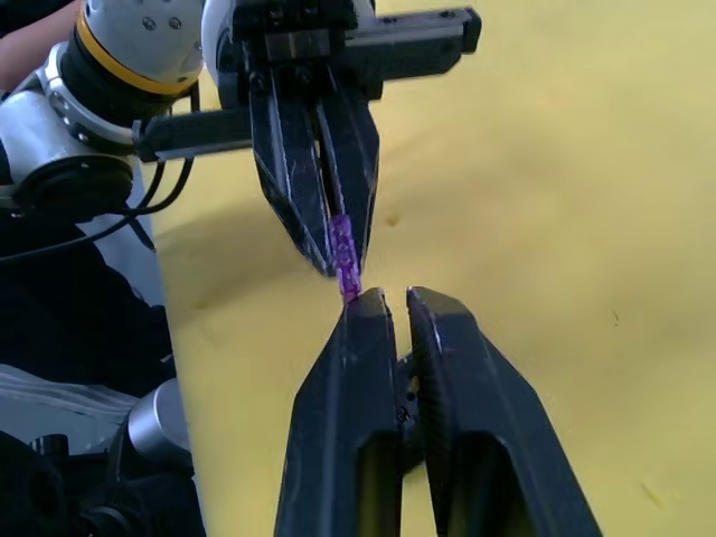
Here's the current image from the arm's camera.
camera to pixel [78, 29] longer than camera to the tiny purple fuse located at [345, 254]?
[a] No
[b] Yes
b

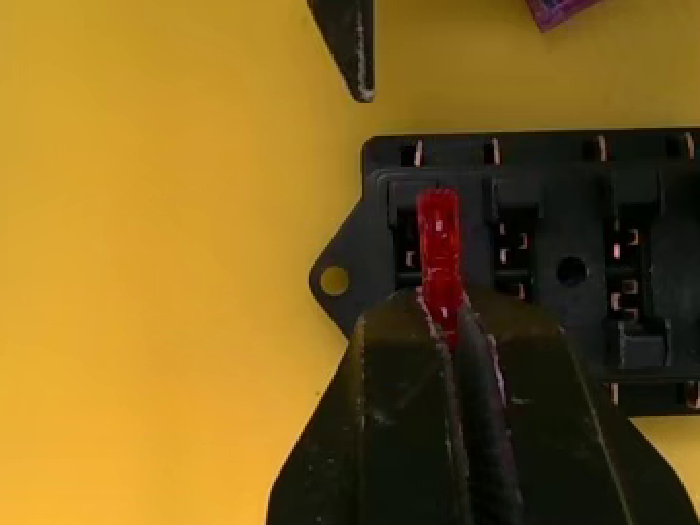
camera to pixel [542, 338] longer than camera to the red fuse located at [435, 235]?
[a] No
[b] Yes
a

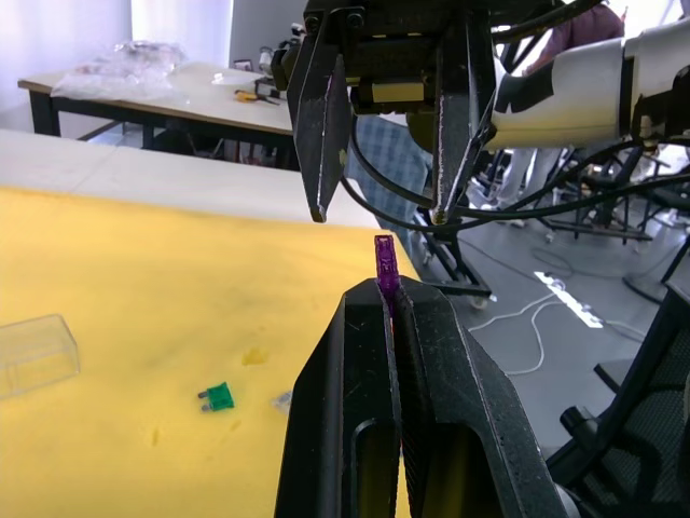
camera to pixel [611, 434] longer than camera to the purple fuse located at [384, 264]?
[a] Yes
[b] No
a

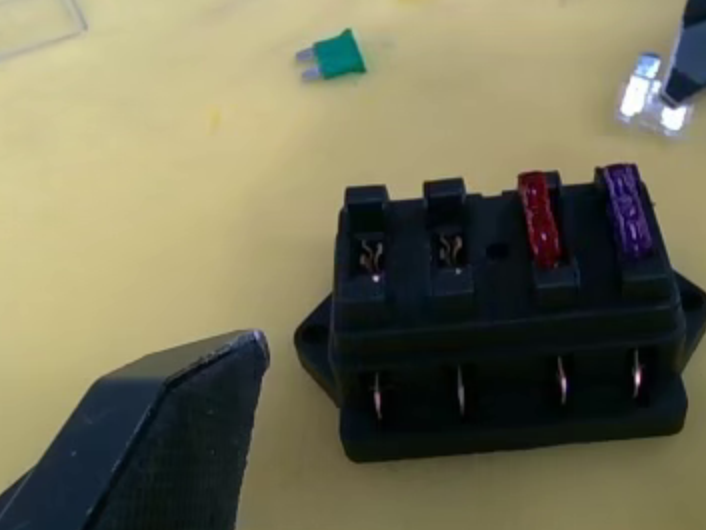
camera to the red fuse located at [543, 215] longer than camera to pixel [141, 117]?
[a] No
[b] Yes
a

